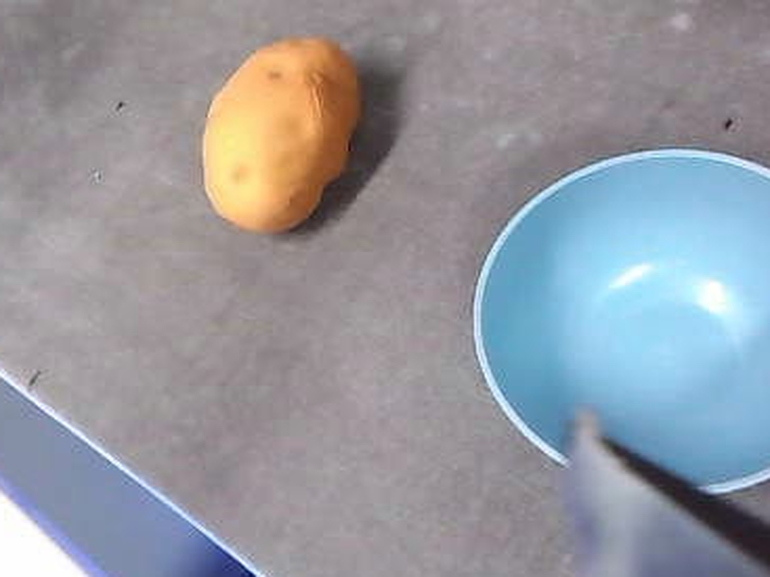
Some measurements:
### open gripper how much for the potato @ (284, 120)?
[a] 39 millimetres
[b] 110 millimetres
[c] 186 millimetres
[d] 66 millimetres
d

### At what distance from the camera does the potato @ (284, 120) appear?
[a] 187 millimetres
[b] 408 millimetres
b

### What depth would a depth sensor at the camera report for the blue bowl @ (680, 294)?
[a] 614 millimetres
[b] 364 millimetres
b

